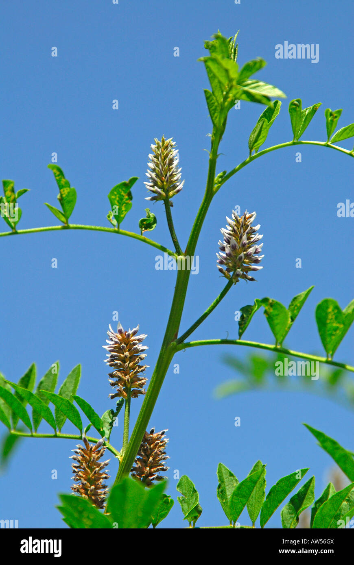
> What distance separates the pointed leaflet @ (67, 392) from the camera, in cm? Leave out the unit.
36.3
> Jaw opening for the curved stem @ (66, 437), in cm? Leave out the unit.
0.2
> Before I do anything, I need to know how wide the pointed leaflet @ (67, 392) is. Report lengths in cm. Leave out the unit.
1.4
